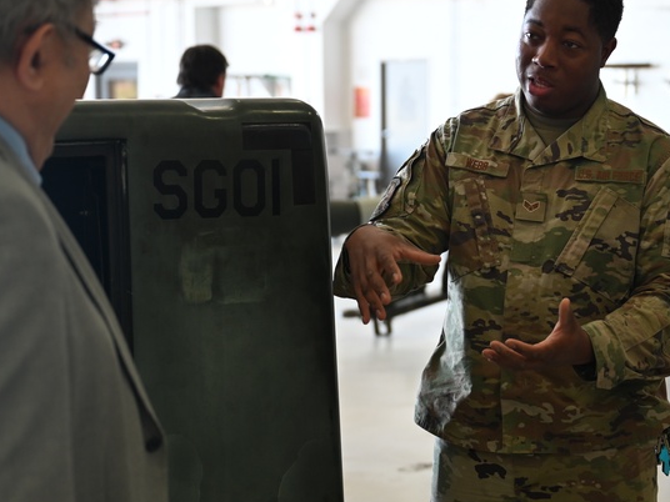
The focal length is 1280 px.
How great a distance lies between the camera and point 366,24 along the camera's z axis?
699 inches

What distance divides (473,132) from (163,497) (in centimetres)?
118

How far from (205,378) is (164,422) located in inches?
4.1

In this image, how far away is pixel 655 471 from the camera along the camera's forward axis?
7.97ft

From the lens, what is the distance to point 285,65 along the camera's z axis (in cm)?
1797

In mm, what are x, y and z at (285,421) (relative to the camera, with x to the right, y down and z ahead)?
(-90, 312, 2338)

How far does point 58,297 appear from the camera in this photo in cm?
130

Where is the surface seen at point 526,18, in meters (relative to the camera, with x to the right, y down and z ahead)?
(0.36, -0.44, 2.40)

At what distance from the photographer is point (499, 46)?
642 inches

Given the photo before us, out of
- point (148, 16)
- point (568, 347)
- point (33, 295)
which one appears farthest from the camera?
point (148, 16)

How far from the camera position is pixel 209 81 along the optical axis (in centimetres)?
577

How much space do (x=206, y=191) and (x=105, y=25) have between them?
17838 millimetres

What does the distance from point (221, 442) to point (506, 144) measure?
772mm

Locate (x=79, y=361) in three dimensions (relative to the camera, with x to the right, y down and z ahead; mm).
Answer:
(-265, 115, 1351)

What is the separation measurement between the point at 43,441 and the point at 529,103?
1422mm

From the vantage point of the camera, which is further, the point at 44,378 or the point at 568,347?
the point at 568,347

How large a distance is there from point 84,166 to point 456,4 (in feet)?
48.5

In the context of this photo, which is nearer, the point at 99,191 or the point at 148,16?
the point at 99,191

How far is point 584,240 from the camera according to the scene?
233 centimetres

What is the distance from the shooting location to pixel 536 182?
2.39m

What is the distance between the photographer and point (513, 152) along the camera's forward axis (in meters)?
2.41

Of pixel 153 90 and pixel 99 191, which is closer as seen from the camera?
pixel 99 191

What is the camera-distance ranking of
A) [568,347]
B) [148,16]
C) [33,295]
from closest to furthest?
[33,295], [568,347], [148,16]
